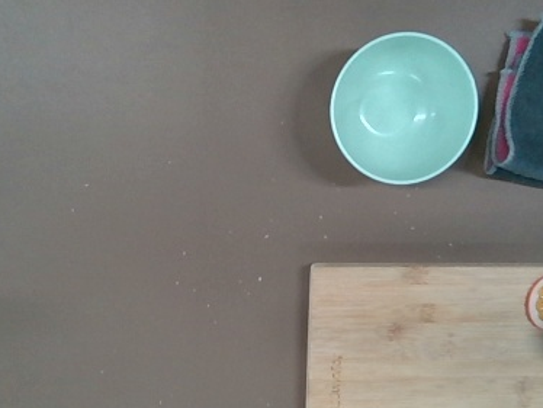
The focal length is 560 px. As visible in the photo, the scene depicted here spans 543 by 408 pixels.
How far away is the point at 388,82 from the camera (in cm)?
48.5

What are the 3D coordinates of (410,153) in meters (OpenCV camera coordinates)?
(0.119, -0.043, 0.486)

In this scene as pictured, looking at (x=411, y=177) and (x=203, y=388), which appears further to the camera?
(x=203, y=388)

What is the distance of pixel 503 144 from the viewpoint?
485mm

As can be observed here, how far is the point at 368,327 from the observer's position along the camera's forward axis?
0.521 meters

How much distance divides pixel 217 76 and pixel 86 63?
11.3 cm

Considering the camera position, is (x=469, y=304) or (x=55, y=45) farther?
(x=469, y=304)

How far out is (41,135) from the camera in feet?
1.630

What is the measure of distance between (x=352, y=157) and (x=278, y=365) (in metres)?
0.217

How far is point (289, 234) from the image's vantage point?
520mm

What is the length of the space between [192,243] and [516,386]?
34.2 centimetres

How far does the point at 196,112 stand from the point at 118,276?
0.168m

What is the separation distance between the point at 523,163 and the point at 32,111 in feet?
1.401

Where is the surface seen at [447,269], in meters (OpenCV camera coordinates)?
(0.163, 0.060, 0.516)

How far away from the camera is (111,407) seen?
540 mm

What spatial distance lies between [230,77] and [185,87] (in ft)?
0.132

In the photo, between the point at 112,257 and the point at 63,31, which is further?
the point at 112,257

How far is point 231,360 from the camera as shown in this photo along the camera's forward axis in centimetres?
53.7

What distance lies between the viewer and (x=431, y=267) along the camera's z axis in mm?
515

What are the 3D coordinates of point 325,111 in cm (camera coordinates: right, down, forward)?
(4.8, -8.2, 50.4)

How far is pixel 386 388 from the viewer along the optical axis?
531 millimetres
